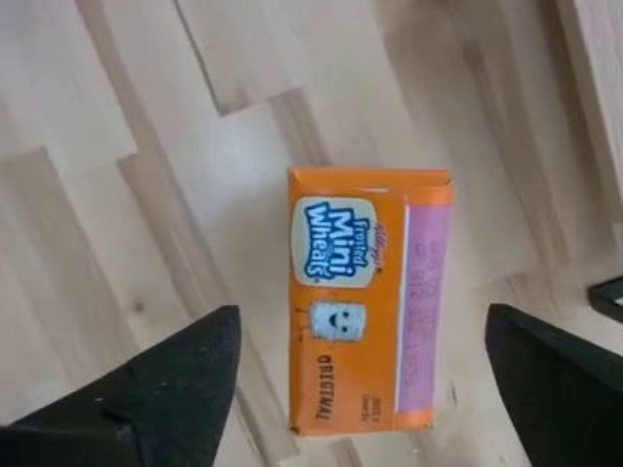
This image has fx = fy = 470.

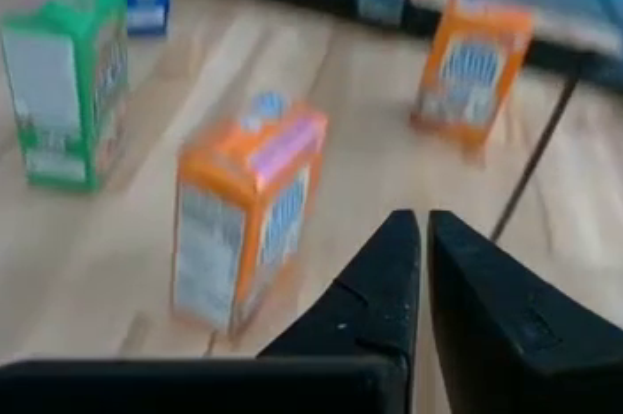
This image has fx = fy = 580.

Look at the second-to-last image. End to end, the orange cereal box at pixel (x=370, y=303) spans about 2.6 inches.
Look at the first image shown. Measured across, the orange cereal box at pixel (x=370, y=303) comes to 1.5 inches.
